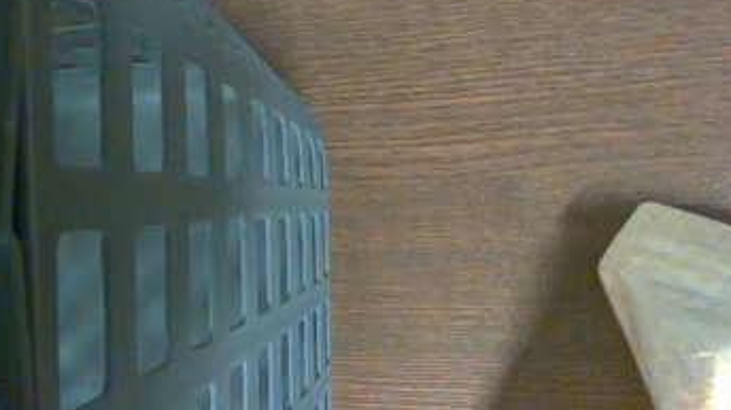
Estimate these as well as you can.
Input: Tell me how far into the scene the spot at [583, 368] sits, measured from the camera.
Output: about 31.0 centimetres
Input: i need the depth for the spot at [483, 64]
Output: about 31.9 centimetres
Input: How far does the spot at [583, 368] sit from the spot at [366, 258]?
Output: about 10.8 centimetres
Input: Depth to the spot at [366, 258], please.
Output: about 33.0 centimetres
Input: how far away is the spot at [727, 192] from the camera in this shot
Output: about 29.8 centimetres
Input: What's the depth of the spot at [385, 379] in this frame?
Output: about 32.8 centimetres
